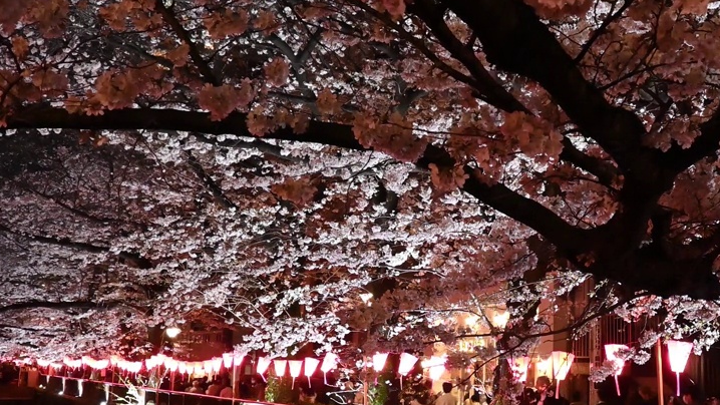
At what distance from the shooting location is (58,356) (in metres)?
37.4

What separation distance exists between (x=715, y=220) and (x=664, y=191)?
2051mm

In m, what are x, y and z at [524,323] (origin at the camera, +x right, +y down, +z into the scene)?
(1.76, 1.29, 10.41)

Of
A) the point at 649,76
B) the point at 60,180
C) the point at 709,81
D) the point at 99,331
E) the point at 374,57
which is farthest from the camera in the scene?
the point at 99,331

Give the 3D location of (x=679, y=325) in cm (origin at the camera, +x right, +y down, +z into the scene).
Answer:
(470, 181, 1425)

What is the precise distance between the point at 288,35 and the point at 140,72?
7.66 meters

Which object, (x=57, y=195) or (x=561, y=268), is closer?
(x=561, y=268)

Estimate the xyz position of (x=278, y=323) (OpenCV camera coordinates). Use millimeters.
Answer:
(-1571, 2340, 19223)

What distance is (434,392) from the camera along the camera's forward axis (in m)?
19.3

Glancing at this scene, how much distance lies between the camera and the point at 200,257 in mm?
20604

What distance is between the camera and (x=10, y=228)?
2524 cm

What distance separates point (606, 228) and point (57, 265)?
914 inches

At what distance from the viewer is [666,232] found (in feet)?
21.0

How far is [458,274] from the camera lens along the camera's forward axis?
1225 cm

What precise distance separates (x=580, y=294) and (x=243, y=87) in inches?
578

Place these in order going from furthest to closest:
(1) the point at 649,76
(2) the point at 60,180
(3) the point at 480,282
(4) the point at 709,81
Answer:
1. (2) the point at 60,180
2. (3) the point at 480,282
3. (4) the point at 709,81
4. (1) the point at 649,76

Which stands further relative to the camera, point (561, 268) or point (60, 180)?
point (60, 180)

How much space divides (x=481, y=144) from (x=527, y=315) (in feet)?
22.0

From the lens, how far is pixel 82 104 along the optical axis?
5.94 meters

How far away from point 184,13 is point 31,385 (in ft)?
161

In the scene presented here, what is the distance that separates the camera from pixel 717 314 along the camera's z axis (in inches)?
456

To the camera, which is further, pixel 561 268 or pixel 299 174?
pixel 299 174

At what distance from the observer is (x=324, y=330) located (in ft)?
65.1
